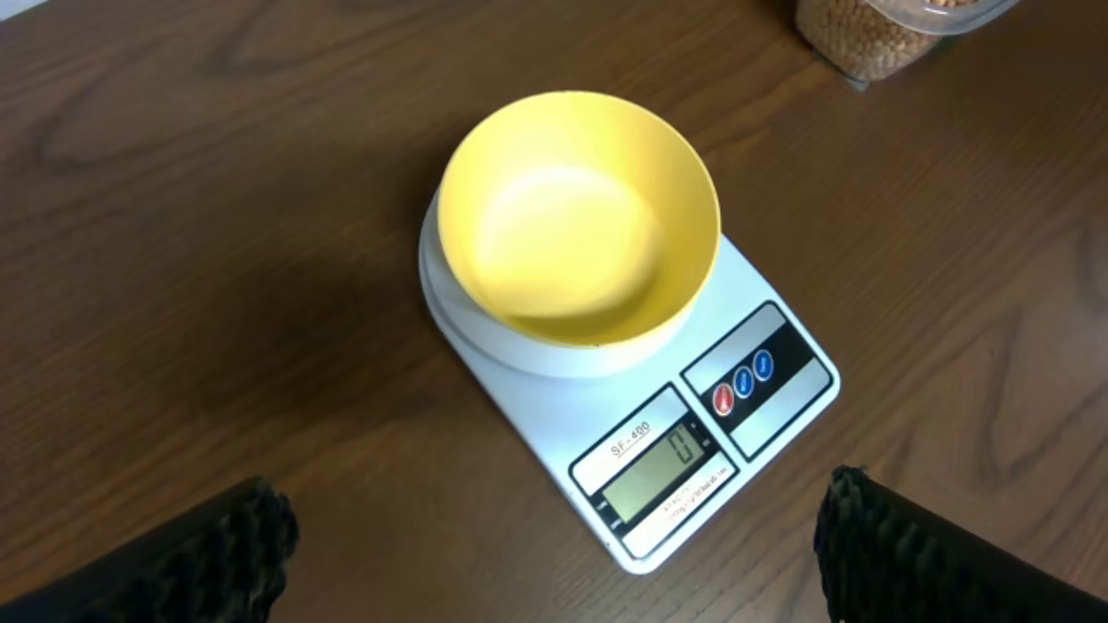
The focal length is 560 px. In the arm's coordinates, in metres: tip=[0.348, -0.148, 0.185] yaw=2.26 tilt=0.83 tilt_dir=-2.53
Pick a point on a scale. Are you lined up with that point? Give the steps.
Scale: pixel (651, 430)
Where the gripper would land, going straight down: (522, 521)
Offset right in the picture ≈ 0.061 m
Offset up in the picture ≈ 0.042 m
Picture right, in the arm's axes = (cos(yaw), sin(yaw)) = (cos(2.26), sin(2.26)) = (-0.636, 0.772)
Picture up, in the arm's axes = (-sin(yaw), cos(yaw)) = (-0.772, -0.636)
Move = offset right × picture right + offset up × picture up = 0.061 × (-0.636, 0.772) + 0.042 × (-0.772, -0.636) = (-0.071, 0.020) m
Target = tip + move = (0.348, -0.148) + (-0.071, 0.020) = (0.277, -0.128) m
Distance to move = √((-0.071)² + 0.020²) = 0.074 m
Lined up (within 0.02 m)? 0.074 ≥ 0.02, so no
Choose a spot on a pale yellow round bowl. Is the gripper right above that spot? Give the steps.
Pale yellow round bowl: pixel (579, 205)
Where the gripper would land, going straight down: (522, 521)
Offset right in the picture ≈ 0.023 m
Offset up in the picture ≈ 0.151 m
Picture right, in the arm's axes = (cos(yaw), sin(yaw)) = (cos(2.26), sin(2.26)) = (-0.636, 0.772)
Picture up, in the arm's axes = (-sin(yaw), cos(yaw)) = (-0.772, -0.636)
Move = offset right × picture right + offset up × picture up = 0.023 × (-0.636, 0.772) + 0.151 × (-0.772, -0.636) = (-0.131, -0.078) m
Target = tip + move = (0.348, -0.148) + (-0.131, -0.078) = (0.217, -0.226) m
Distance to move = √((-0.131)² + (-0.078)²) = 0.152 m
Lined up (within 0.02 m)? 0.152 ≥ 0.02, so no
